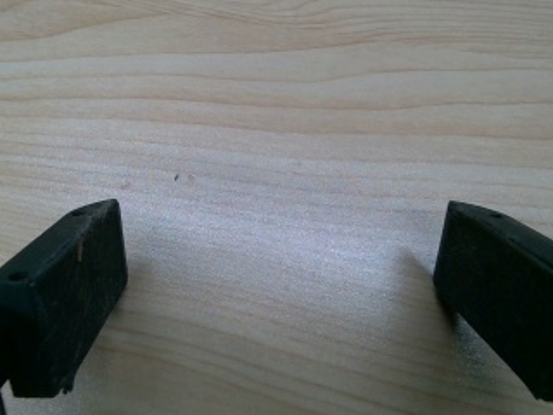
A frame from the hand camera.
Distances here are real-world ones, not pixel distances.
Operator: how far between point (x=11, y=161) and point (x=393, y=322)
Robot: roughly 12 cm
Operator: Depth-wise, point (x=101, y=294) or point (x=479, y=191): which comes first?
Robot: Point (x=101, y=294) is closer.
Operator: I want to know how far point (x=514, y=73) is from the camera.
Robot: It's 14 cm away.
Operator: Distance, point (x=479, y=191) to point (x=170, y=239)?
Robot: Looks like 9 cm.
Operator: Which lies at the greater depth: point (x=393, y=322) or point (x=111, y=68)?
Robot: Point (x=111, y=68) is the farther one.
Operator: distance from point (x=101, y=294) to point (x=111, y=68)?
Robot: Close to 9 cm.
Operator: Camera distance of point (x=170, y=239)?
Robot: Looks like 10 cm.
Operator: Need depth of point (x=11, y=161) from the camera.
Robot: Estimated at 11 cm.
